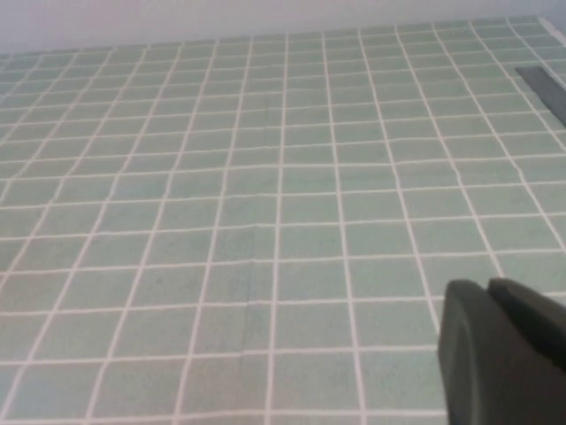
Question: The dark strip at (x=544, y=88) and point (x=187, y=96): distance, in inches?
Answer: Best guess: 15.6 inches.

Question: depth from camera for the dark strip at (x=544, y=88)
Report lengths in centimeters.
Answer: It's roughly 57.0 centimeters from the lens.

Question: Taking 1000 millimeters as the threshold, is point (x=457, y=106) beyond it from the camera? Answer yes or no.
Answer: No

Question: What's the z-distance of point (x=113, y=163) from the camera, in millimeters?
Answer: Its depth is about 527 millimeters.

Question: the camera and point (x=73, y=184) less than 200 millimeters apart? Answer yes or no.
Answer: No

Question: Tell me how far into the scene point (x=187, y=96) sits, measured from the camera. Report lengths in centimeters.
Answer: 64.3 centimeters.

